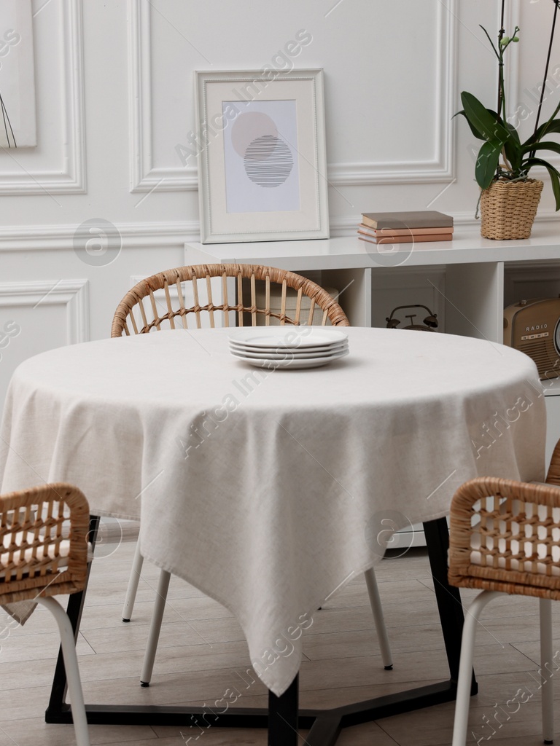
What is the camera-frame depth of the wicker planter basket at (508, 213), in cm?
334.6
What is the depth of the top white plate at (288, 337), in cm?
199.2
